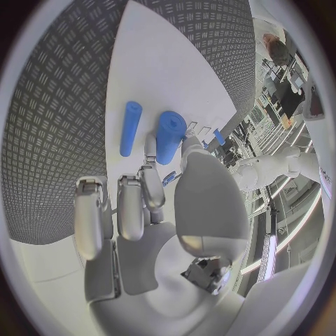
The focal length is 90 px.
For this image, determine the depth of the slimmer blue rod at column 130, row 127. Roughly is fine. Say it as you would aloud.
Eight centimetres.
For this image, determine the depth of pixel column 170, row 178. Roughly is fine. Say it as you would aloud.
Thirty-eight centimetres.
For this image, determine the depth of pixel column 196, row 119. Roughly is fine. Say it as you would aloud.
Sixteen centimetres.
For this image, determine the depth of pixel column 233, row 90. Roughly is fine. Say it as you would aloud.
Fifteen centimetres.
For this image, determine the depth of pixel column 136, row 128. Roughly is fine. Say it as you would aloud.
Eight centimetres.
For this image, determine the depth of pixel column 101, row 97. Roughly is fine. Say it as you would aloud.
Six centimetres.
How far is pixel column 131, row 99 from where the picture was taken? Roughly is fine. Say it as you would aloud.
Seven centimetres.
